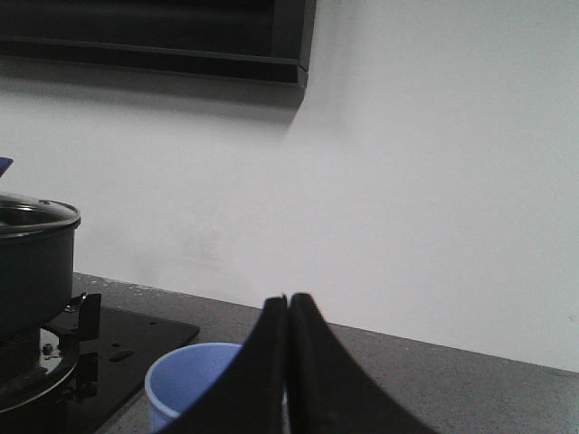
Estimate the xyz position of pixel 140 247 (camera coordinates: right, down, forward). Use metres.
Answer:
(-0.220, 0.057, 0.641)

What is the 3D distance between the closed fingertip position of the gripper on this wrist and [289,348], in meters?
0.027

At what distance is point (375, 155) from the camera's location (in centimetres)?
54.7

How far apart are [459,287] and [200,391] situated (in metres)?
0.371

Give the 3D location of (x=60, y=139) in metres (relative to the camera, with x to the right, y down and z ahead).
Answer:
(-0.336, -0.098, 0.645)

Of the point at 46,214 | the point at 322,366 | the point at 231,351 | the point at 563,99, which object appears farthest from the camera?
the point at 563,99

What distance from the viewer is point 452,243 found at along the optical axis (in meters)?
0.540

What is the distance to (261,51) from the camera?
20.41 inches

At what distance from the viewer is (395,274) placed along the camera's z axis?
0.562 m

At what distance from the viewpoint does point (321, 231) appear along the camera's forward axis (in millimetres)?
576

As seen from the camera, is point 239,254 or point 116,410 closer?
point 116,410

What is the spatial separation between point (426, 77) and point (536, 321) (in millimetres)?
317

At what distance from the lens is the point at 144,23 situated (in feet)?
1.813

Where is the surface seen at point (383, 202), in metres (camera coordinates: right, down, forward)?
(0.113, -0.006, 0.553)

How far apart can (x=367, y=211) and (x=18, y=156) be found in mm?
520

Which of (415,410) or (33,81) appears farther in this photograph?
(33,81)

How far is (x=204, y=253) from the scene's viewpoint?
61.9 centimetres

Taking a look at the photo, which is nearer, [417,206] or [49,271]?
[49,271]

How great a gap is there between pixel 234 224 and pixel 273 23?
0.847 feet

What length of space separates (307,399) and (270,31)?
1.647ft

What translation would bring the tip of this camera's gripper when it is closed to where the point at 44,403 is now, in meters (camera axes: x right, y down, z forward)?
(-0.204, 0.129, 0.249)

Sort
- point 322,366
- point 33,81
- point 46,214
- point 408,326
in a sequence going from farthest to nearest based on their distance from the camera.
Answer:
point 33,81
point 408,326
point 46,214
point 322,366

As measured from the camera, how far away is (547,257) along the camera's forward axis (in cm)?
51.8

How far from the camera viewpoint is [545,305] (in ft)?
1.724

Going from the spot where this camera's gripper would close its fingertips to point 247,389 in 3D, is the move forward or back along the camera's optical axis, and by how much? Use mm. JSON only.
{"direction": "back", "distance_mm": 46}

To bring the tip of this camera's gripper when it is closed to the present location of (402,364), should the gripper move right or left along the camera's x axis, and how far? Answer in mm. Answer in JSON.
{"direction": "right", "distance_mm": 123}

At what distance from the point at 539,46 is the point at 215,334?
1.601 feet
